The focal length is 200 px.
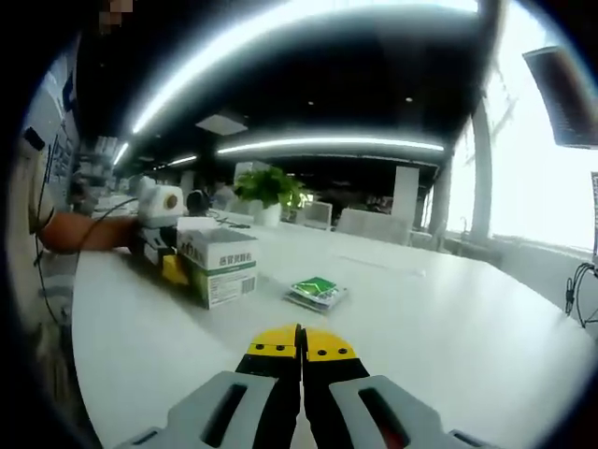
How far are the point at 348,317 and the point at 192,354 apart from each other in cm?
17.5

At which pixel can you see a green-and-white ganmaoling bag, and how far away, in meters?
[316, 292], 0.251 meters

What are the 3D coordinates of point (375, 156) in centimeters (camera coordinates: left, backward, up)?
(-155.8, -425.3, 173.8)

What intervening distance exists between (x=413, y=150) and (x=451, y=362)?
15.209 feet

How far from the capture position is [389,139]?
340.9 cm

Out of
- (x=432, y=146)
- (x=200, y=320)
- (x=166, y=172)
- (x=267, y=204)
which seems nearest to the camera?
(x=200, y=320)

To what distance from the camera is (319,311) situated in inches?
8.87

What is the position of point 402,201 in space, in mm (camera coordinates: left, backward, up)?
(-2302, -4474, 716)

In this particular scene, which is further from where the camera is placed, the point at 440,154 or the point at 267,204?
the point at 440,154

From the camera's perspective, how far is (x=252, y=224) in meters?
1.044

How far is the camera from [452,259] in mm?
754

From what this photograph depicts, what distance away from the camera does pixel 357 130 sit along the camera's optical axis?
3.508 metres

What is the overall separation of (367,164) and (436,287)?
4901 mm

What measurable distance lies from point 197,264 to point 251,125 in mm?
4269

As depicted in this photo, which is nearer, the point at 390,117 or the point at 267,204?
the point at 267,204

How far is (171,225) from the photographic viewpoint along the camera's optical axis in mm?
270

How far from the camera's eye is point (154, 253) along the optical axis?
0.200 m

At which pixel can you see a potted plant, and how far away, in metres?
(270, 187), 0.940 metres

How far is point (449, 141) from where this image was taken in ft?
9.810
